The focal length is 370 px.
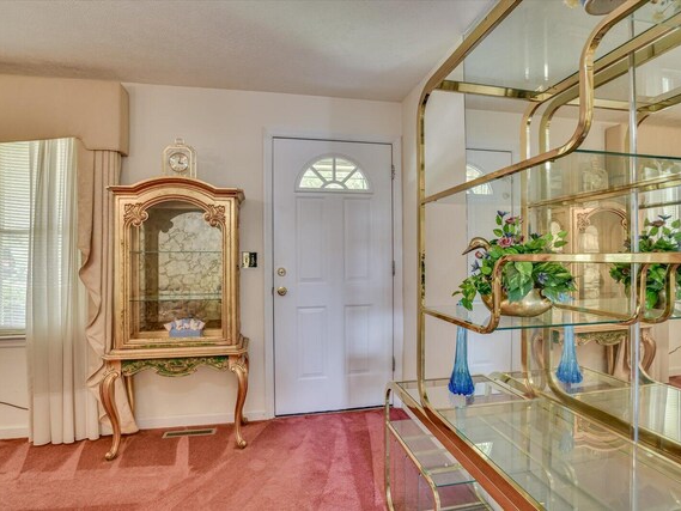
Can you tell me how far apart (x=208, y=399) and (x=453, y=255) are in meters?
1.87

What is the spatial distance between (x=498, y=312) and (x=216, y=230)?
1.83m

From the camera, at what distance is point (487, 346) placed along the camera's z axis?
5.24 feet

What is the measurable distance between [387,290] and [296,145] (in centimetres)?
124

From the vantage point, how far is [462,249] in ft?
6.20

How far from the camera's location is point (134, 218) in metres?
2.18

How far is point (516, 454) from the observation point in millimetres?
999

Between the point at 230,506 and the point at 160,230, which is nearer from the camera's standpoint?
the point at 230,506

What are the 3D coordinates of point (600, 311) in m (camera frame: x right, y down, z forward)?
(0.73, 0.16, 1.05)

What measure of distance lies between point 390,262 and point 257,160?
1.20 meters

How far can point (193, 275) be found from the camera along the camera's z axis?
7.83 ft

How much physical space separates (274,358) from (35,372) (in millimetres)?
1446

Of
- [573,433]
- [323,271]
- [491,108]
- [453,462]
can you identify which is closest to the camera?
[573,433]

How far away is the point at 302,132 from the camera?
8.66ft

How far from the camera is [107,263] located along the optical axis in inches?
91.1

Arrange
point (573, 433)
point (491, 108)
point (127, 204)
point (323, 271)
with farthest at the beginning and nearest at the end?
point (323, 271) → point (127, 204) → point (491, 108) → point (573, 433)

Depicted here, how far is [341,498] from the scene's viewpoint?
1755 millimetres

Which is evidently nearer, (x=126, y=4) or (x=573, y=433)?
(x=573, y=433)

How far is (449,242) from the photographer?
2.03m

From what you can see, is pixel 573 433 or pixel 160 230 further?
pixel 160 230

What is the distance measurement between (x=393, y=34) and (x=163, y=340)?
2107mm

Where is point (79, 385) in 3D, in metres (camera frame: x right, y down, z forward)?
(-1.63, 0.82, 2.33)

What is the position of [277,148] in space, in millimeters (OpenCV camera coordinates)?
(-446, -749, 2624)
